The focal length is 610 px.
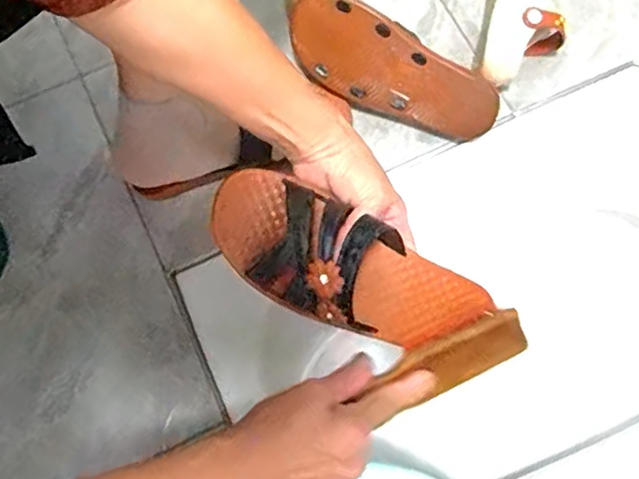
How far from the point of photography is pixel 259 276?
1.483ft

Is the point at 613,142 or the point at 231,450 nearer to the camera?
the point at 231,450

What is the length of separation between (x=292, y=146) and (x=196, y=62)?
0.098 meters

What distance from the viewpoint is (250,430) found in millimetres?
372

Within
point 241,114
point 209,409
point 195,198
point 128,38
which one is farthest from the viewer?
point 195,198

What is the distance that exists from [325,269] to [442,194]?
297 mm

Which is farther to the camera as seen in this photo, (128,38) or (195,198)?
(195,198)

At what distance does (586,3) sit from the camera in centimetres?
69.2

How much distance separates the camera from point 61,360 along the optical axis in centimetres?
61.1

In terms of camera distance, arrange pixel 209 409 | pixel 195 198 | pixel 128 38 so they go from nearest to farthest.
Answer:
pixel 128 38, pixel 209 409, pixel 195 198

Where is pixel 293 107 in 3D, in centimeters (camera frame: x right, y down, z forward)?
(-1.8, -9.2, 42.6)

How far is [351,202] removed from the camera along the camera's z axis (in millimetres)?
452

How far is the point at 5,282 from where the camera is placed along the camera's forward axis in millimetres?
626

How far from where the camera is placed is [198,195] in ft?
2.095

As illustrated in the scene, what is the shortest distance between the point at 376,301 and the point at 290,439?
0.437 ft

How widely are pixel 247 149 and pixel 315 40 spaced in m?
0.138

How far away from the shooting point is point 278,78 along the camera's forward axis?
0.409 m

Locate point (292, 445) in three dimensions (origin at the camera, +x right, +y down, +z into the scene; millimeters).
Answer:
(-16, 124, 374)

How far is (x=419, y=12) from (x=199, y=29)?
404 mm

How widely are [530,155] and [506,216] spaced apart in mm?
73

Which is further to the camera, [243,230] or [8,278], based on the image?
[8,278]

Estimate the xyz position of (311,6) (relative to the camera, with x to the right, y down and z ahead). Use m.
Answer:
(-0.008, -0.232, 0.609)

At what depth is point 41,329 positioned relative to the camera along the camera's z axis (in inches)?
24.34
